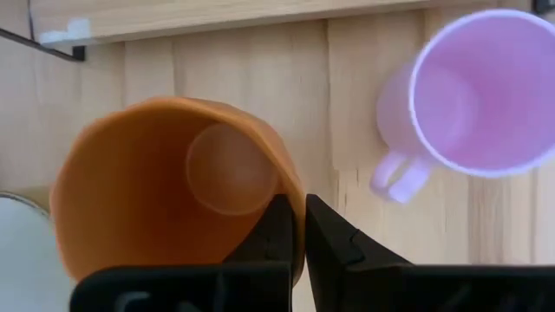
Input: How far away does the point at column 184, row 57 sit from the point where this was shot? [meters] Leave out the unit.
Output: 0.249
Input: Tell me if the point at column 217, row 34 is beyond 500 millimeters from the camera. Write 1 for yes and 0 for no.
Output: 0
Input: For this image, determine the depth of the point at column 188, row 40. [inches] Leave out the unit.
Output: 9.8
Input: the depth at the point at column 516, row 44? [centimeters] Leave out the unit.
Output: 15.4
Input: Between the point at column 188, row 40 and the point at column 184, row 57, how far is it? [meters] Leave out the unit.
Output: 0.016
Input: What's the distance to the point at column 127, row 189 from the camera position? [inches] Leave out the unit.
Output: 5.0
